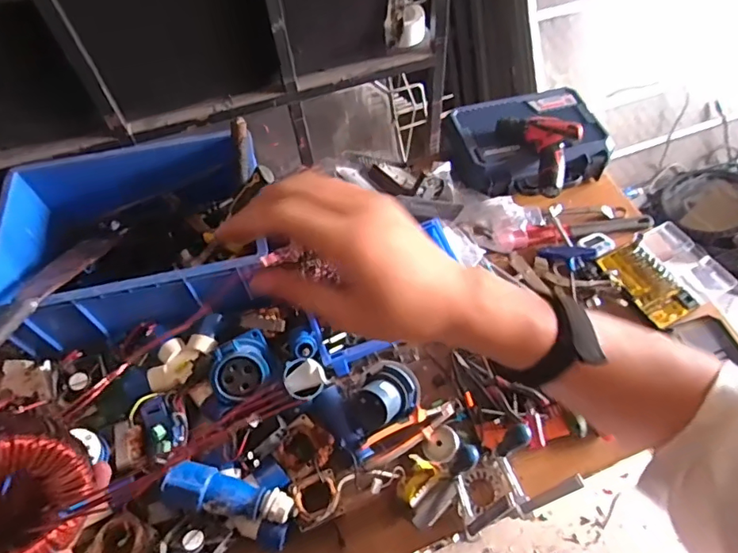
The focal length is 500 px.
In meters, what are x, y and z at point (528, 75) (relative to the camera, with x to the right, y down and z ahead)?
(0.610, -0.767, 1.889)

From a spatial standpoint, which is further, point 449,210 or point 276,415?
point 449,210

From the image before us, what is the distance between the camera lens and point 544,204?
1136 mm

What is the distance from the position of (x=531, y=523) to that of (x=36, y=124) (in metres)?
1.59

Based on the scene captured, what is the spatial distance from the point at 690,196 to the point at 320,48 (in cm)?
201.6

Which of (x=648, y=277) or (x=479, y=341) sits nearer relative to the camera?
(x=479, y=341)

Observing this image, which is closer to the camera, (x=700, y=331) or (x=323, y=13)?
(x=700, y=331)

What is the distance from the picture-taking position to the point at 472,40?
6.998 feet

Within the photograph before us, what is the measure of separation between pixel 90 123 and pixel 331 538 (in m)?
0.93

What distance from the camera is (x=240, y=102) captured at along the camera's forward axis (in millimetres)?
1134

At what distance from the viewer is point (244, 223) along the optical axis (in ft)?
0.88

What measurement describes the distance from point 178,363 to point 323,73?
0.72m

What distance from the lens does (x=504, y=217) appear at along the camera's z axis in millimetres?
1118

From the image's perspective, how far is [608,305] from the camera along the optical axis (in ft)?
3.33

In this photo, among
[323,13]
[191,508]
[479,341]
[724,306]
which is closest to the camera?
[479,341]

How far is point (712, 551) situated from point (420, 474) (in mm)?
522

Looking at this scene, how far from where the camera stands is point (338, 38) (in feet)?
3.71

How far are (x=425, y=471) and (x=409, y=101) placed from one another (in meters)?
1.20

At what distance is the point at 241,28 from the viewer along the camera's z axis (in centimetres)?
103.6

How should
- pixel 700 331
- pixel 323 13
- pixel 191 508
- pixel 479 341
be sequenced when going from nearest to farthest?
pixel 479 341 → pixel 191 508 → pixel 700 331 → pixel 323 13

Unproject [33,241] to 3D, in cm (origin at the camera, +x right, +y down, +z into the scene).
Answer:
(-66.5, -7.0, 103.8)

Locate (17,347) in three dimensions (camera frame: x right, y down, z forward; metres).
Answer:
(-0.633, 0.128, 0.945)

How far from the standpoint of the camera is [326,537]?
0.81 metres
